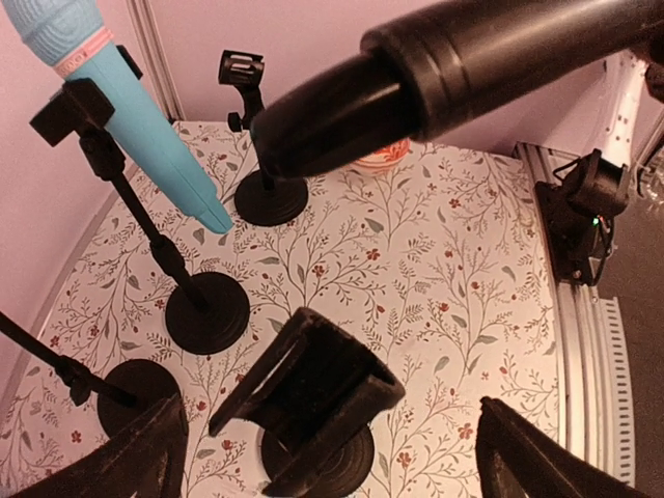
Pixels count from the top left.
hand lateral shift for the black microphone (mm; use signs: + is right) = +21
Wrist camera up/down from the gripper's centerline toward the black microphone = up
approach-axis distance from the fingertips to the black microphone (mm) = 12
